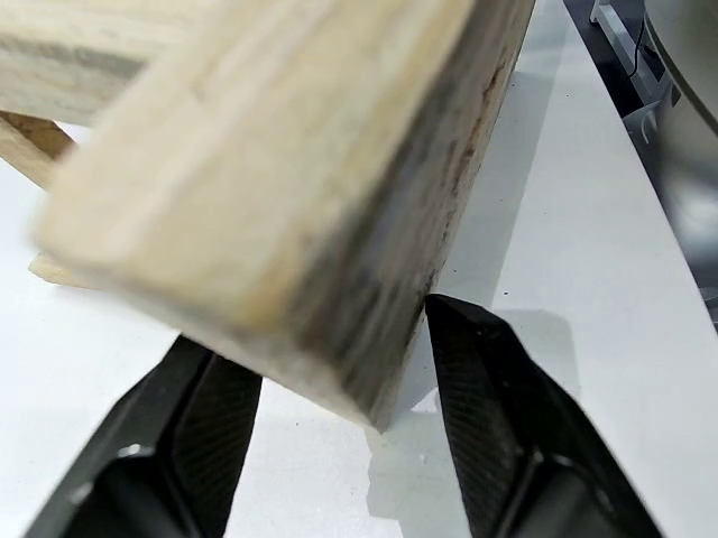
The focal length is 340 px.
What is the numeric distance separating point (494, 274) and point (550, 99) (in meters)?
0.139

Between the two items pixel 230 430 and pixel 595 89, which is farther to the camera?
pixel 595 89

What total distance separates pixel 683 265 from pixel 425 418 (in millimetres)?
133

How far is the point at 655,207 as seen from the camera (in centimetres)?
16.7

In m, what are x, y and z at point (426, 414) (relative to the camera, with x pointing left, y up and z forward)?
(-0.026, -0.050, 0.133)

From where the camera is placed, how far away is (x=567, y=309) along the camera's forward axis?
14.5 cm

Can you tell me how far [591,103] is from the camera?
20.7 centimetres

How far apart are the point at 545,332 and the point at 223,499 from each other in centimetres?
12.9

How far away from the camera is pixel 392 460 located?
0.128 metres

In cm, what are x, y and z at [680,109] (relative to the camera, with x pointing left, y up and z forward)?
(-15.8, 8.8, 16.5)

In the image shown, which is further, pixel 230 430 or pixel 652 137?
pixel 652 137

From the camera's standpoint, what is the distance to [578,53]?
231mm

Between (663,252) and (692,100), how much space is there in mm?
64

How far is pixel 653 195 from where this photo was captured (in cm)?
17.0

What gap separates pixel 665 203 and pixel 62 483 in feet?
0.819

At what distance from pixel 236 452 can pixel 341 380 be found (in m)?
0.031

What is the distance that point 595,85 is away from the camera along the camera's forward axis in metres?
0.214

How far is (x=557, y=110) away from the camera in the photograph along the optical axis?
0.210m

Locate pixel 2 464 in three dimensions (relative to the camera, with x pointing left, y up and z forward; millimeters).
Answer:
(177, -88, 163)

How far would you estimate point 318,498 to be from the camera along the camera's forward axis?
4.97 inches
